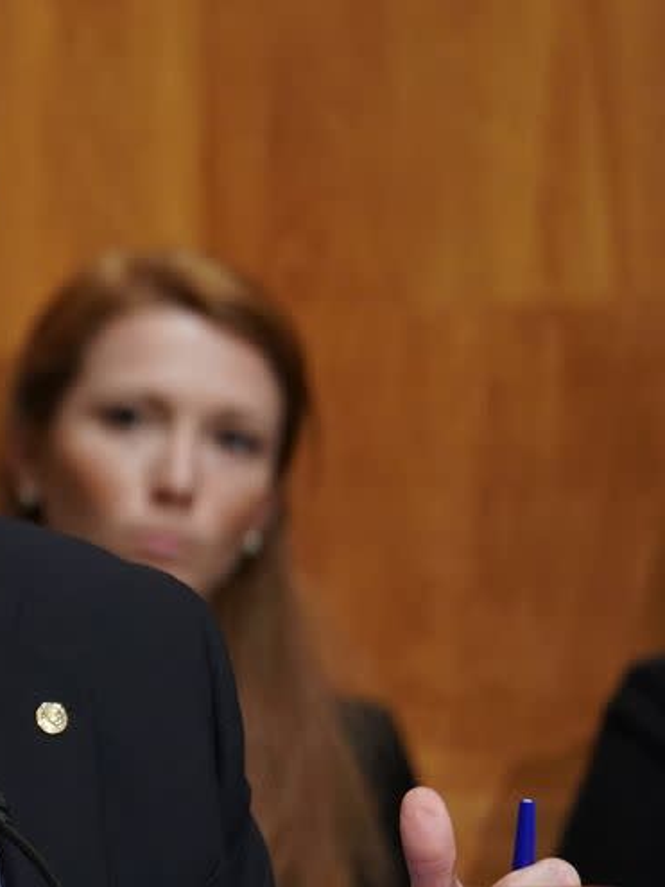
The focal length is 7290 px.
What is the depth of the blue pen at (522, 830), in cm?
303.5
